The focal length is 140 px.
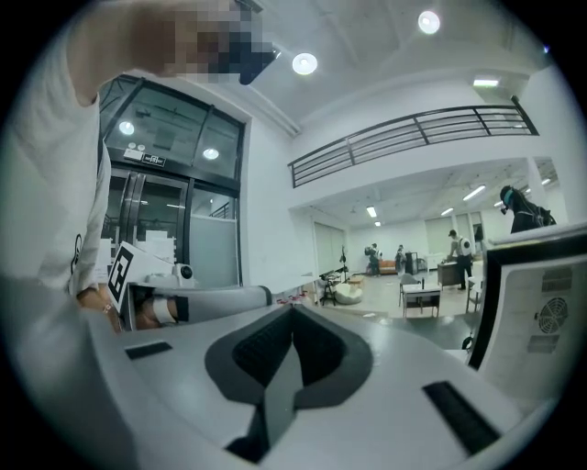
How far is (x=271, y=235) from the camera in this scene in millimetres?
2898

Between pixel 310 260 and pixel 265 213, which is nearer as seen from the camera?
pixel 265 213

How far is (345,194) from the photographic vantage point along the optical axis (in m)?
2.71

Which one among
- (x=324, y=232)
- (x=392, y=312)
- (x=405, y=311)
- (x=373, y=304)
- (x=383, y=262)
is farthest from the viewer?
(x=383, y=262)

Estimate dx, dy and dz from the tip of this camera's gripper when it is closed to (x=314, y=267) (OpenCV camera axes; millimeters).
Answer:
(566, 910, 4035)

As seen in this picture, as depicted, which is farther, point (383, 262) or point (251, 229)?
point (383, 262)

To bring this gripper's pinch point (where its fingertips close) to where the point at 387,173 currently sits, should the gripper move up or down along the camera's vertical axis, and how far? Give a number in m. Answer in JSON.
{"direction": "up", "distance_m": 1.182}

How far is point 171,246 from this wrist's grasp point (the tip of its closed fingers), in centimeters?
235.6

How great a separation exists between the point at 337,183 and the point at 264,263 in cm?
219.8

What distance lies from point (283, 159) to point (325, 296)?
4.34m

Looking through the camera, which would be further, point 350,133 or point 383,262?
point 383,262

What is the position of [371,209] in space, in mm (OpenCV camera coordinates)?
(2096, -729, 3491)

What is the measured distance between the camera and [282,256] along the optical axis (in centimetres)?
309.3

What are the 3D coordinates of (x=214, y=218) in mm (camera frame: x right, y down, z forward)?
(-1461, -309, 2248)

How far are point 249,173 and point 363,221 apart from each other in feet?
18.94

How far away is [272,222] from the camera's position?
117.00 inches

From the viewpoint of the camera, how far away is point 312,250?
419.6 centimetres

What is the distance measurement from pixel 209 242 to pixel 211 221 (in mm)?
375

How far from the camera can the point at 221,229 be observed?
233.8 cm

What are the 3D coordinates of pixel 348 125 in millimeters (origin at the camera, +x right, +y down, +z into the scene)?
(1294, -2705, 2707)

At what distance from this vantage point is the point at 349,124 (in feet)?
8.85

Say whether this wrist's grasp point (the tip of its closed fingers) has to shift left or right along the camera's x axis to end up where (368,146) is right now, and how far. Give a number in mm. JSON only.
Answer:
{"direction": "right", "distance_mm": 1541}

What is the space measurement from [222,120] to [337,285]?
5.57m

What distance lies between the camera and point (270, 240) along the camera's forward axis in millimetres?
2837

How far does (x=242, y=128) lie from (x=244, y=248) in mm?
3044

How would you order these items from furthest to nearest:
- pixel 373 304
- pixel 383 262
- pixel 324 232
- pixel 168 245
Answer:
pixel 383 262 > pixel 324 232 > pixel 373 304 > pixel 168 245

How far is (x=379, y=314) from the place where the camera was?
235.2 cm
